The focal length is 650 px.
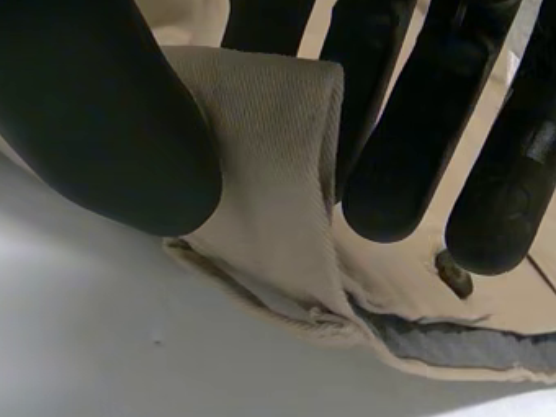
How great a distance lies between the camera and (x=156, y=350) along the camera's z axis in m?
0.168

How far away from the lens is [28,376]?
148 mm

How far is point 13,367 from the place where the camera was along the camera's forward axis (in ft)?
0.485

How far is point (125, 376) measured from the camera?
159 mm

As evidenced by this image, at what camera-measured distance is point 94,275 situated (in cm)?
17.6

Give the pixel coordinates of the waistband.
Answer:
(542,345)

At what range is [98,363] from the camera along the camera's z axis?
158 mm

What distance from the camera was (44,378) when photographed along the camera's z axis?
0.490ft

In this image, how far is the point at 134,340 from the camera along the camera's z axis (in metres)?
0.167
